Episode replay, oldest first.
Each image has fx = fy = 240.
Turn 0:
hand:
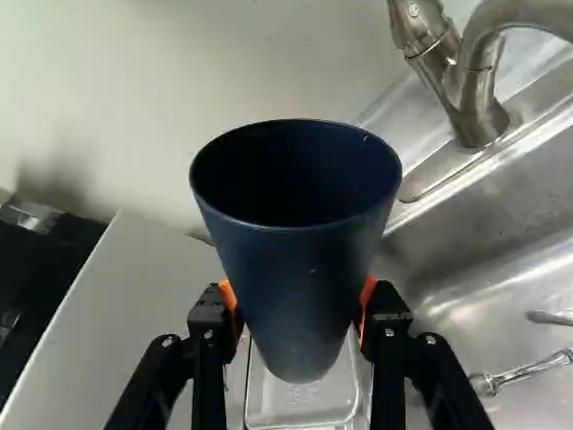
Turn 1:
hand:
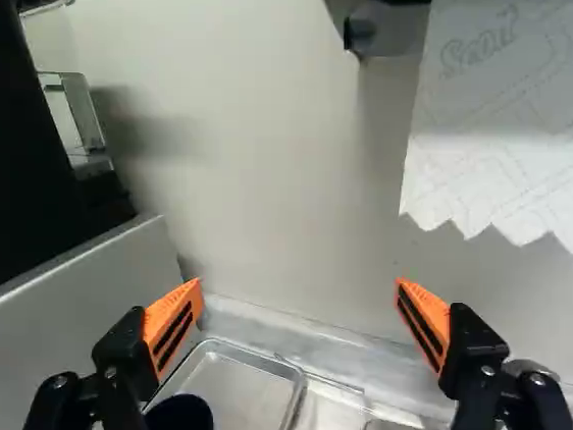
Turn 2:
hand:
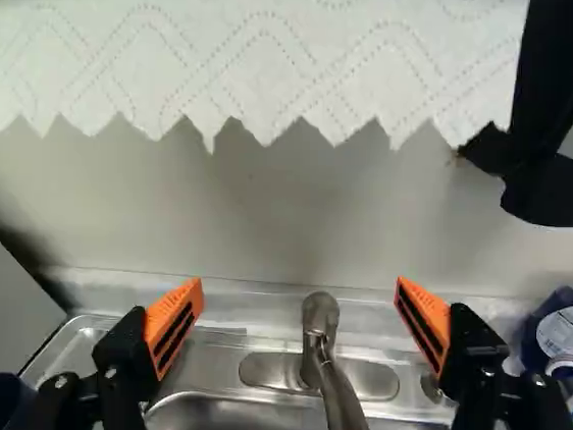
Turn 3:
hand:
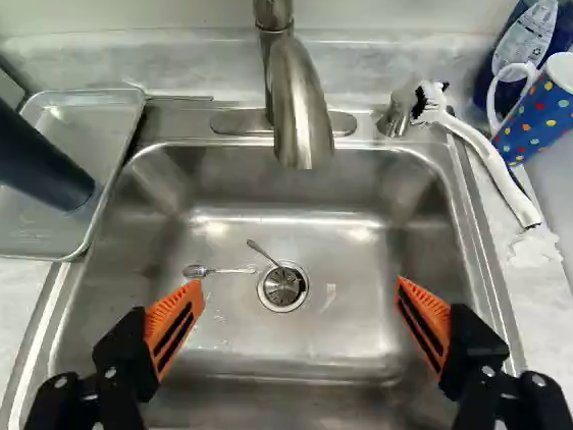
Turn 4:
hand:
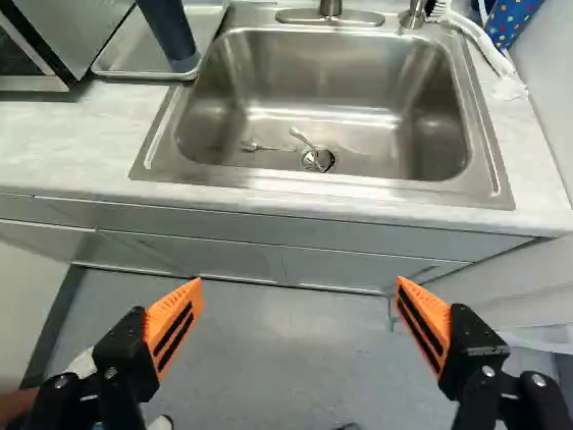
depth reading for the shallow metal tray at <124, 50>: 54cm.
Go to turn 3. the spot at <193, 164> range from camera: 47cm.
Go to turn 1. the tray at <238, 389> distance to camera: 44cm.
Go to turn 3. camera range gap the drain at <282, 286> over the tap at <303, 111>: 30cm.
